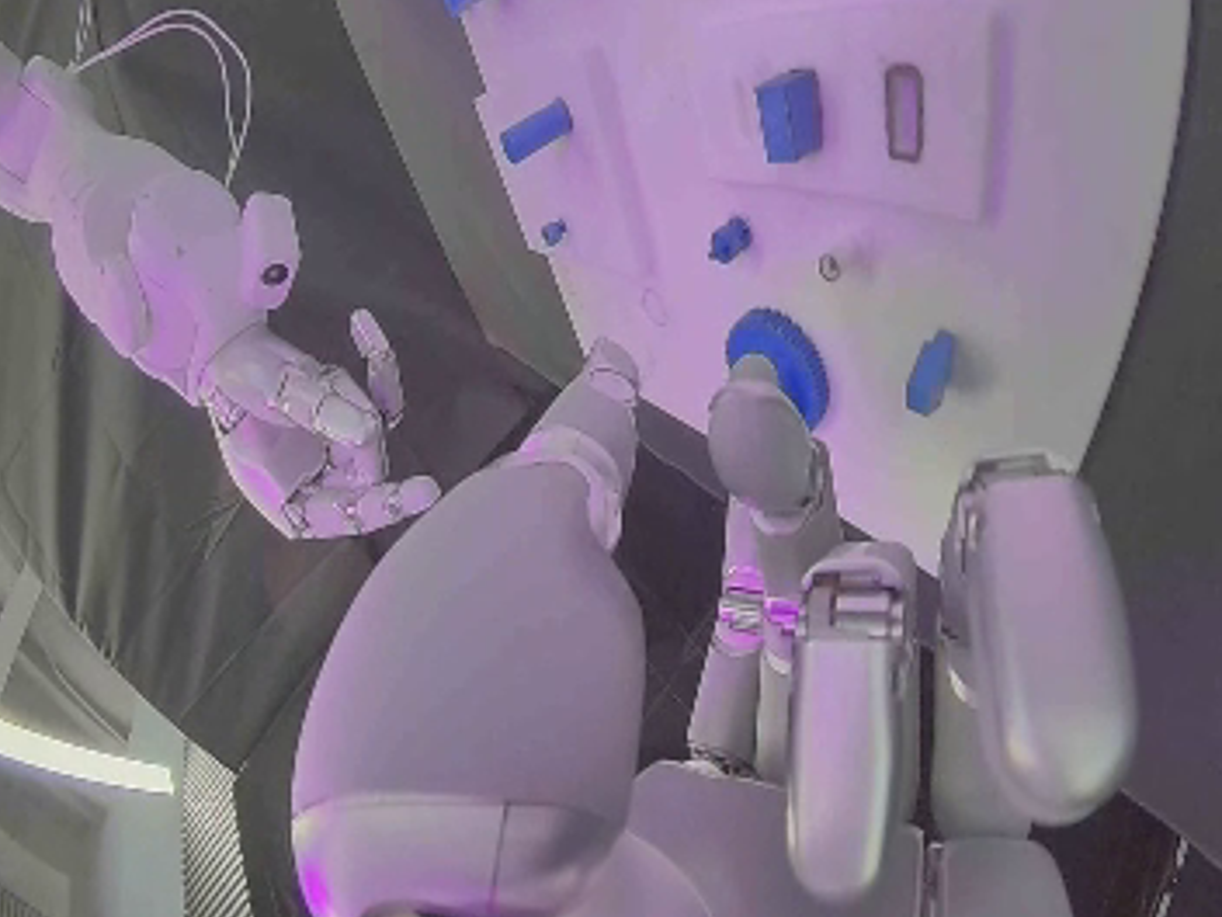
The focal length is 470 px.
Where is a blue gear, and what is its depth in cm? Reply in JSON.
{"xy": [762, 331], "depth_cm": 21.7}
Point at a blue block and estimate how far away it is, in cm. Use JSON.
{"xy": [789, 105], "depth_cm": 12.6}
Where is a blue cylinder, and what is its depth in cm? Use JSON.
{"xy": [529, 133], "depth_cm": 20.7}
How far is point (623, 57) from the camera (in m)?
0.185
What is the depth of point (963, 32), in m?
0.087
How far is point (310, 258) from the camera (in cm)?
77.8
